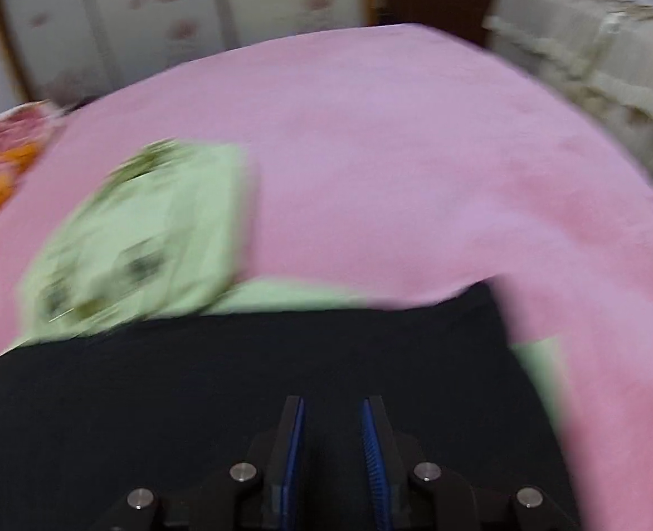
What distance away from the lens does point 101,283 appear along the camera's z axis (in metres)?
0.259

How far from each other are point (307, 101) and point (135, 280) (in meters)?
0.377

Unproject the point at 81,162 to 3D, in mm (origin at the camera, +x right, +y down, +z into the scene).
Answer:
(-501, -235, 552)

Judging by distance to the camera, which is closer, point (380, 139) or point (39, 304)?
point (39, 304)

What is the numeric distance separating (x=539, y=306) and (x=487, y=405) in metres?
0.093

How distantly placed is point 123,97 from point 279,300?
3.527ft

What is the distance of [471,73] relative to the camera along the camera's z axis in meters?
0.534

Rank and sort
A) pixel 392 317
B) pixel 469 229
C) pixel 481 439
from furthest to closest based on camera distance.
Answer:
pixel 469 229 → pixel 392 317 → pixel 481 439

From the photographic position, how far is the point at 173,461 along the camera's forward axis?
0.470ft

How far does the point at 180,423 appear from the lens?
159mm

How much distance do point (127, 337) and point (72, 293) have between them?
120 millimetres

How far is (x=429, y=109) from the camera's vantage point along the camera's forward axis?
421 mm

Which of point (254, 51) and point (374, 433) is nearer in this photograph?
point (374, 433)

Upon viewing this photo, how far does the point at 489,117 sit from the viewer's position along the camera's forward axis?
397mm

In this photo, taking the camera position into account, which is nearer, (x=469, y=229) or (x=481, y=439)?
(x=481, y=439)

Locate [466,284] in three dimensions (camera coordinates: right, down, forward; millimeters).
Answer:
(96, 11, 221)

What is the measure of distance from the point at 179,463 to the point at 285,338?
0.093 meters

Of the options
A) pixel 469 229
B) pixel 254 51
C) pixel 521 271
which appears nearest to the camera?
pixel 521 271

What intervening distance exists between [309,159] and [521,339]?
0.269 metres

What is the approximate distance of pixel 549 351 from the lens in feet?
0.557

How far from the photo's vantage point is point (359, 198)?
0.295 m

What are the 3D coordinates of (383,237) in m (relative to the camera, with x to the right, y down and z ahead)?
(0.043, -0.022, 0.259)

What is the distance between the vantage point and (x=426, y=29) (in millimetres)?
872
